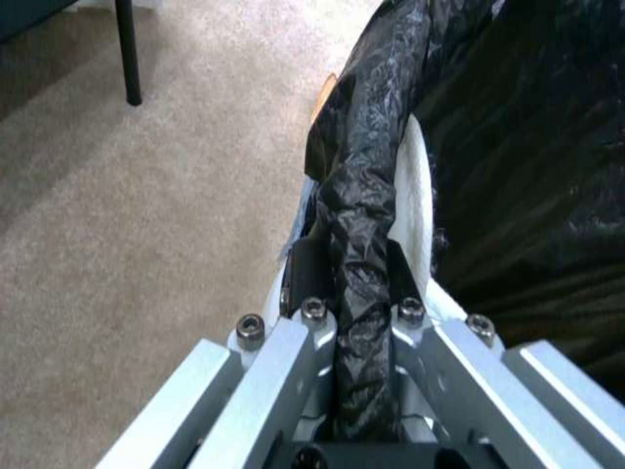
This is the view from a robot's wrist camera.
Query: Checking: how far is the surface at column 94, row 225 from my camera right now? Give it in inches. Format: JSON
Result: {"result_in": 18.2}
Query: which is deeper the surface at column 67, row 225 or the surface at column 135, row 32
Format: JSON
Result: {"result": "surface at column 135, row 32"}
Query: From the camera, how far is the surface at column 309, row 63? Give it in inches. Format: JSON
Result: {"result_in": 33.0}
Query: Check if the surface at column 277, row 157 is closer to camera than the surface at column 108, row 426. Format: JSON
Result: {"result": false}
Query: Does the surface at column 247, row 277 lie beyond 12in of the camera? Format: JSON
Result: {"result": true}
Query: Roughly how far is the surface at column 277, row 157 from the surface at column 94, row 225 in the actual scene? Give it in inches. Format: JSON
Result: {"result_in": 12.8}
